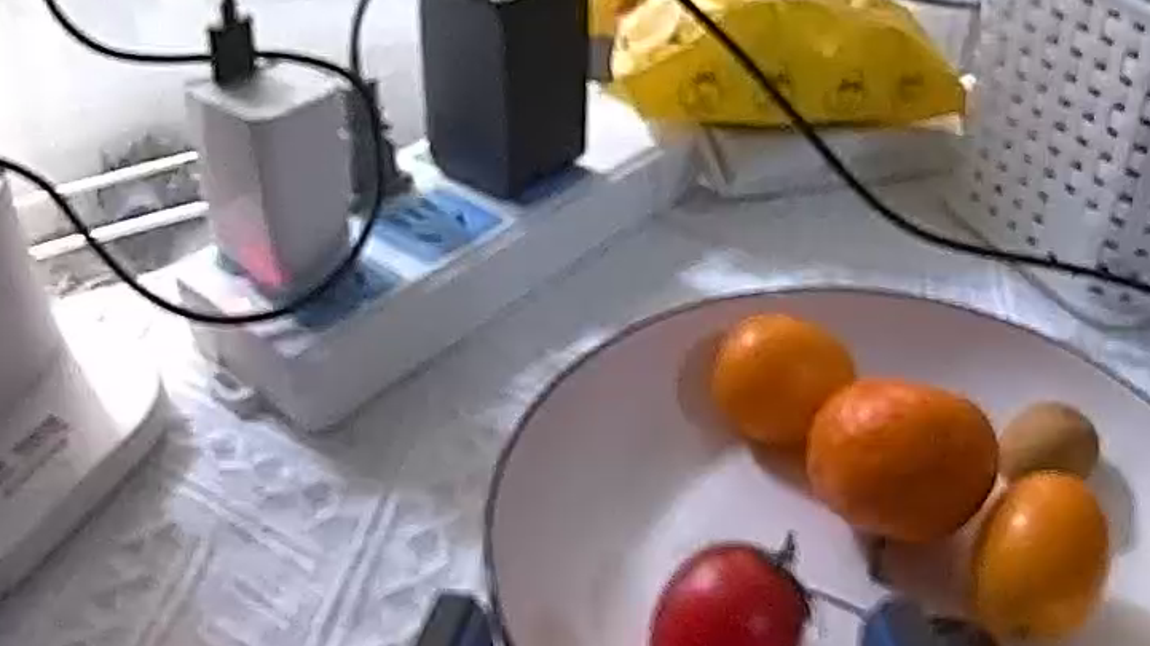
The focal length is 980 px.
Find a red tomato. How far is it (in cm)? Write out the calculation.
Location: (728, 624)
Endpoints: (648, 633), (811, 621)
Size in pixels = √((811 - 648)² + (633 - 621)²) = 163 px
Actual size ≈ 3.2 cm
Distance = focal length × actual size / size in pixels = 980 × 3.2 / 163 = 19.2 cm
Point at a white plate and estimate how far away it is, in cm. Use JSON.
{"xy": [613, 453], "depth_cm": 23.7}
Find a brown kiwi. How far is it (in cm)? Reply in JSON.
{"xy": [1047, 441], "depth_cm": 23.2}
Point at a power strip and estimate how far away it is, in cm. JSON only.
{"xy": [421, 294], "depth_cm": 26.9}
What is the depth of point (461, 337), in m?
0.289
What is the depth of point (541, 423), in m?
0.224
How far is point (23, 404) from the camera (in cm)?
23.6
